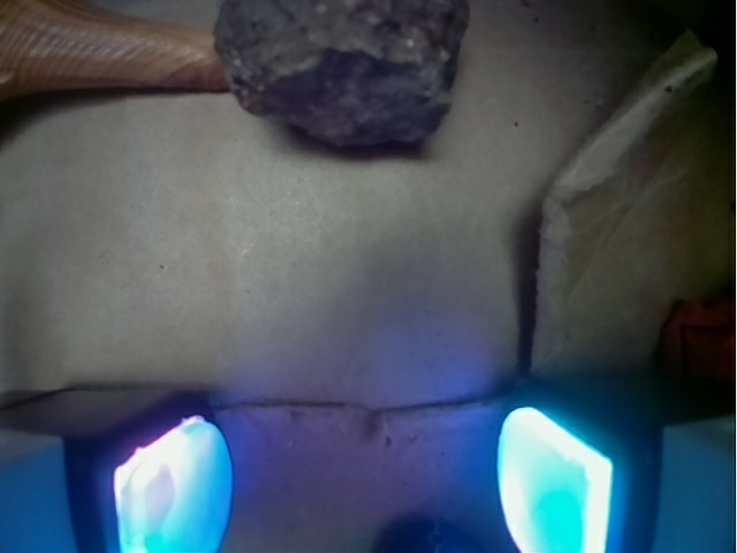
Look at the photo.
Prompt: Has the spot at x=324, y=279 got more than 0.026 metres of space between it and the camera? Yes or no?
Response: yes

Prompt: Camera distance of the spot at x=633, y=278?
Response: about 0.065 metres

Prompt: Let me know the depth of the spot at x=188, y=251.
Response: about 0.063 metres

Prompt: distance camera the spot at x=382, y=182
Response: about 0.064 metres

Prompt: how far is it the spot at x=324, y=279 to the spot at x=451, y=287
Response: about 0.022 metres

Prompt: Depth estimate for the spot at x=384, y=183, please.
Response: about 0.064 metres

